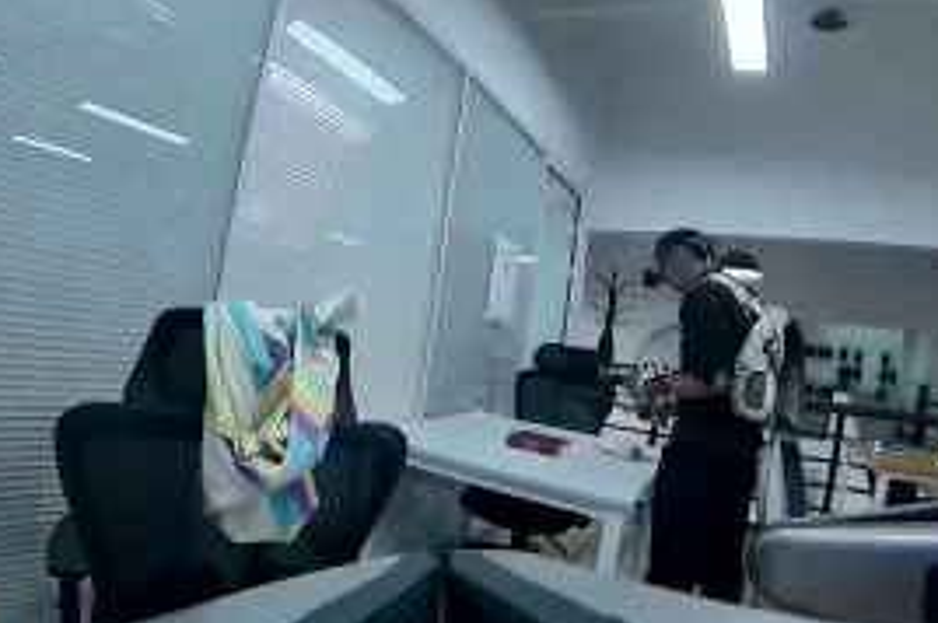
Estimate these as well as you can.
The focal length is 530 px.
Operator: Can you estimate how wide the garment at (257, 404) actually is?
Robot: ~15.4 centimeters.
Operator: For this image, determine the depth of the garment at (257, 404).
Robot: ~60.7 centimeters.
